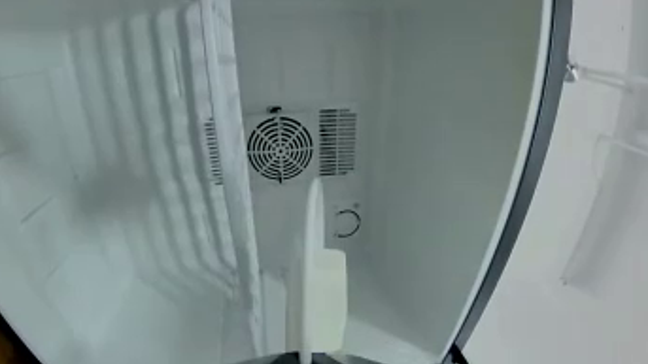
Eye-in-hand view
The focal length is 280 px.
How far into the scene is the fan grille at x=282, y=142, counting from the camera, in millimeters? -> 373 mm
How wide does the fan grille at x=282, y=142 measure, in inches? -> 3.5 in
